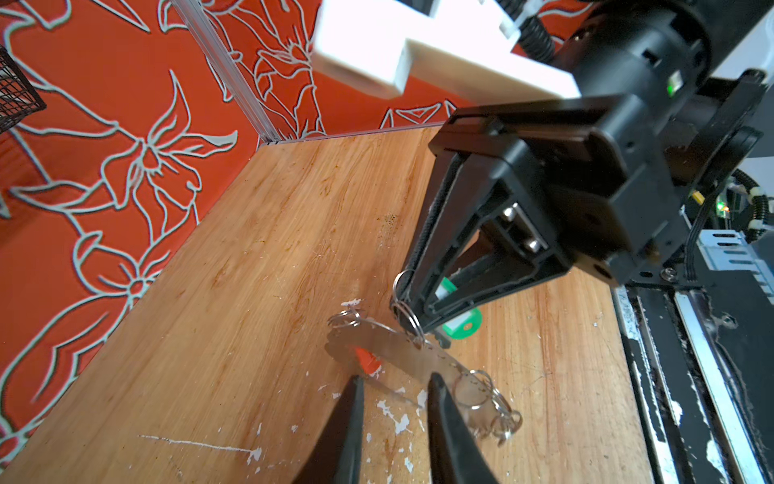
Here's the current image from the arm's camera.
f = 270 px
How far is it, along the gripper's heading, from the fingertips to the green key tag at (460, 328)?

50 mm.

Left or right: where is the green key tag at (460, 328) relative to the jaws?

Right.

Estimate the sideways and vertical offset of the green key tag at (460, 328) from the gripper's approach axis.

38 mm right, 24 mm down.

